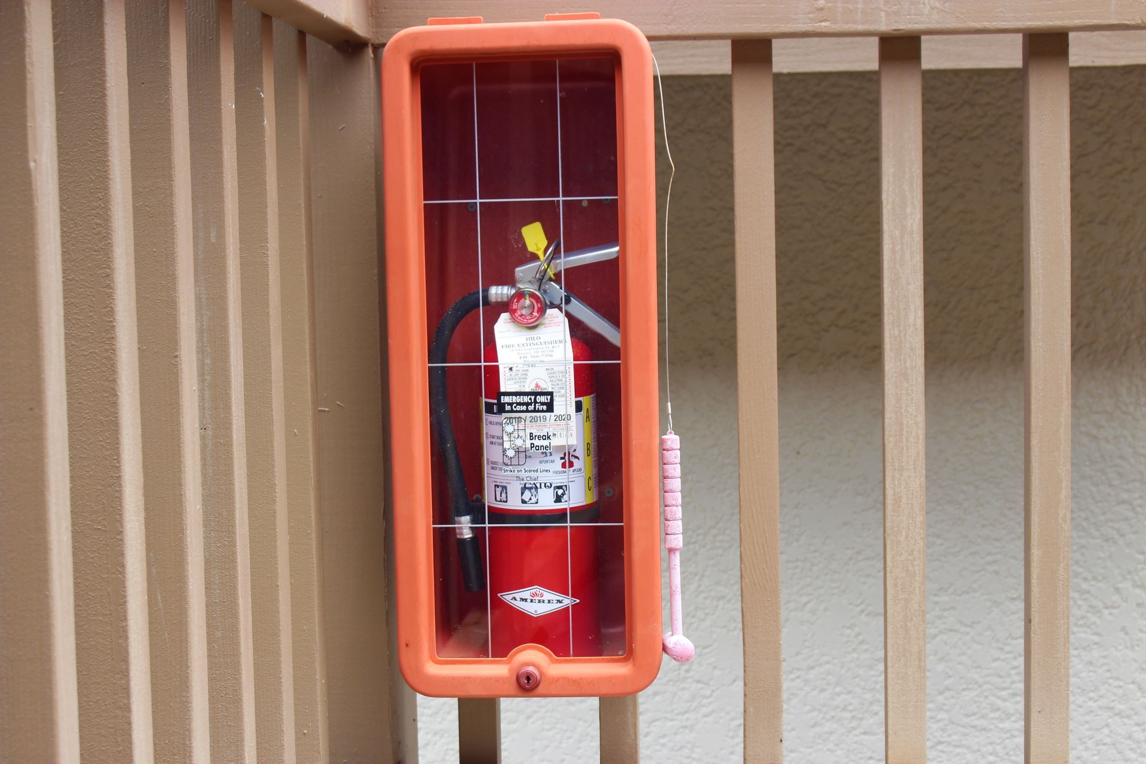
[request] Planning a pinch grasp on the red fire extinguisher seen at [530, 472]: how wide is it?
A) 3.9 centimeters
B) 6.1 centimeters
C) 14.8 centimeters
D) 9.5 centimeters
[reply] C)
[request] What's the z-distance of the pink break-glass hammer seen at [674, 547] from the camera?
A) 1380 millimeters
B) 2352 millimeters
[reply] A)
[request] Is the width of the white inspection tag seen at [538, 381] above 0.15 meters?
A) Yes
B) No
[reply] B)
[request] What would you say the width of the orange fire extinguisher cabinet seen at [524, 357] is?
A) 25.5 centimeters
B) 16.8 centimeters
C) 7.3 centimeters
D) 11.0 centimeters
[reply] A)
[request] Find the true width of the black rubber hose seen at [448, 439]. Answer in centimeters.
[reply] 1.8 centimeters.
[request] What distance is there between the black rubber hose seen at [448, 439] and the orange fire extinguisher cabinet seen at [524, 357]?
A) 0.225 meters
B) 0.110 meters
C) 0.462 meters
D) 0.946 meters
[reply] B)
